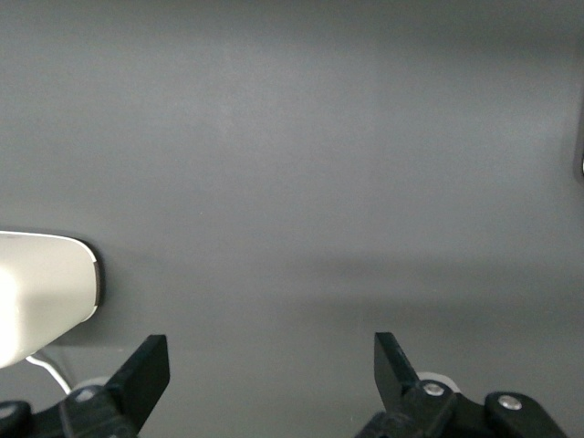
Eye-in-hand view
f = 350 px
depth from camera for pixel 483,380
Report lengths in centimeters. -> Pixel 483,380 is at a depth of 55.6 cm.
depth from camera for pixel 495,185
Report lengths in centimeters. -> Pixel 495,185 is at a depth of 51.0 cm.
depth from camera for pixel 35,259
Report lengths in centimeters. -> Pixel 35,259 is at a depth of 44.6 cm.
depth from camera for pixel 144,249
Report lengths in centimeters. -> Pixel 144,249 is at a depth of 54.3 cm.
